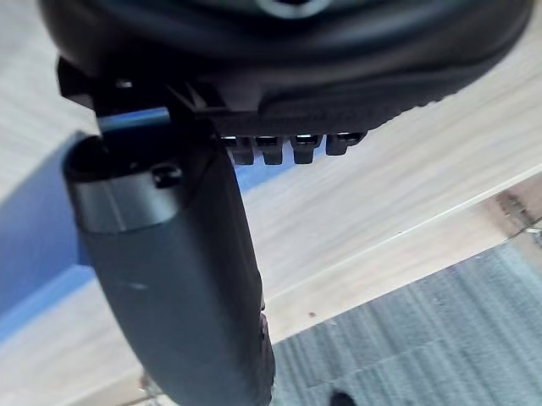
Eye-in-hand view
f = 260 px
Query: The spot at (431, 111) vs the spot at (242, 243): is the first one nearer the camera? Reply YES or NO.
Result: NO
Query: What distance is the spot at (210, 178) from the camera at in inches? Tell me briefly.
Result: I'd say 2.1 inches.
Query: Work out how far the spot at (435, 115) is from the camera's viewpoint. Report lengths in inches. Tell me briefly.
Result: Maybe 7.2 inches.
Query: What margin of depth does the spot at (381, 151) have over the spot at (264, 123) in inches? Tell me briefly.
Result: The gap is 4.8 inches.
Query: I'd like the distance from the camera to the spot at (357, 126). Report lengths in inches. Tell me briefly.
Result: 2.9 inches from the camera.
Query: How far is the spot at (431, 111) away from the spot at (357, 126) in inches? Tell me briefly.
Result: Close to 5.9 inches.
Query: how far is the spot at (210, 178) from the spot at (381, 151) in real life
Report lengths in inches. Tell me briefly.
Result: The distance is about 6.6 inches.
